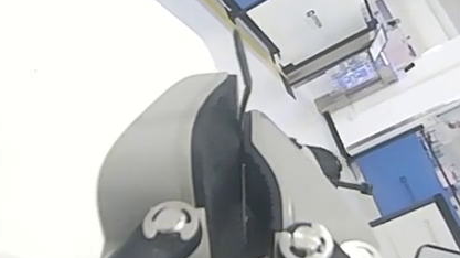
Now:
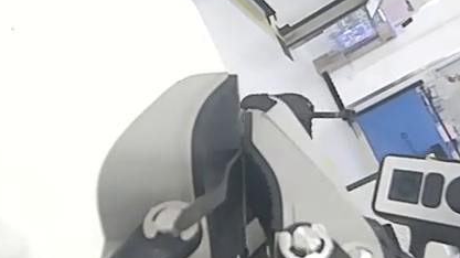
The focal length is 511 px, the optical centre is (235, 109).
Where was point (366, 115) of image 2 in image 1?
[366, 156]
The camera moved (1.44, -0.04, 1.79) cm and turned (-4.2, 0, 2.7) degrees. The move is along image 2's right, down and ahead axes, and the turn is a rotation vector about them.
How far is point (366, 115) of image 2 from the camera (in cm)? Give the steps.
Same point in image 1: (366, 156)
Lens distortion: small
Without the rotation = (366, 156) rotated by (4.2, 0, -2.7) degrees = (367, 112)
Disparity in y = 112 - 115 = -3 px, too small to triangulate
Estimated depth ≈ 383.4 cm
